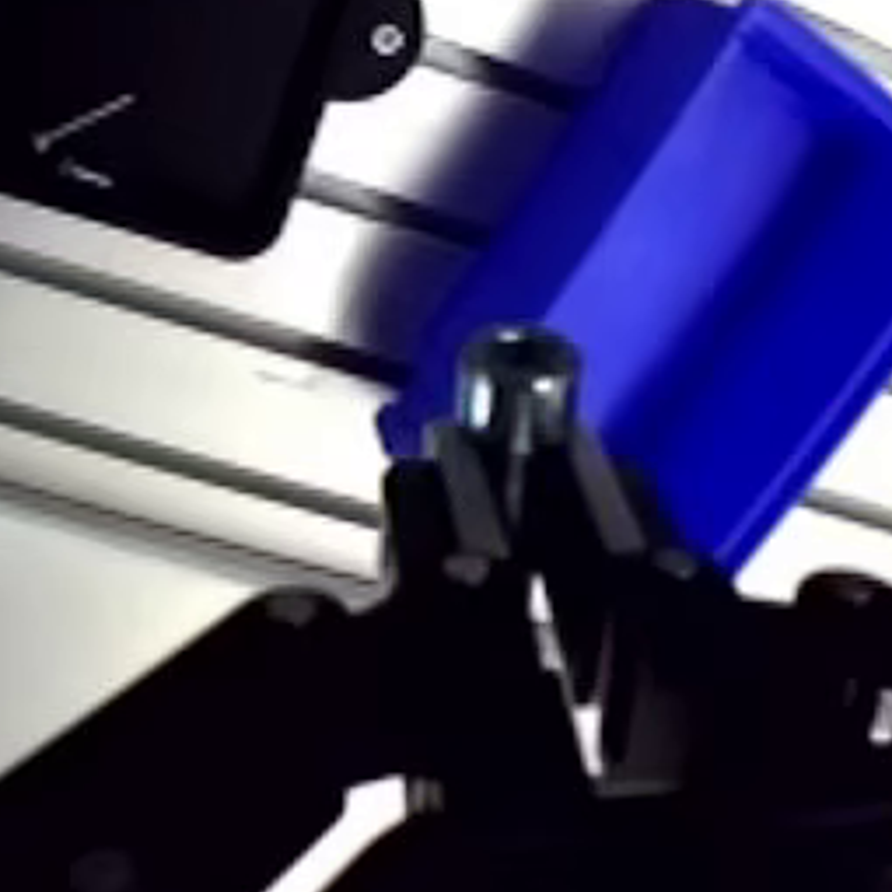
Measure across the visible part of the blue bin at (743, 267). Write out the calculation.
Physical size ≈ 12.1 cm
Edge pixels: (523, 185), (862, 415)
Size in pixels = √((862 - 523)² + (415 - 185)²) = 410 px
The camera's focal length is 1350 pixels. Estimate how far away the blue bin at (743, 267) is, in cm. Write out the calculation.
Depth = focal length × physical size / size in pixels = 1350 × 12.1 / 410 = 39.8 cm
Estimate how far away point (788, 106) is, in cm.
39.9
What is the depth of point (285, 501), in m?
0.445
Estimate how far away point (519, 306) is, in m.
0.363
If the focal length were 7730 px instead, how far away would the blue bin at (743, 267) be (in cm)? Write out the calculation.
Depth = focal length × physical size / size in pixels = 7730 × 12.1 / 410 = 228.1 cm
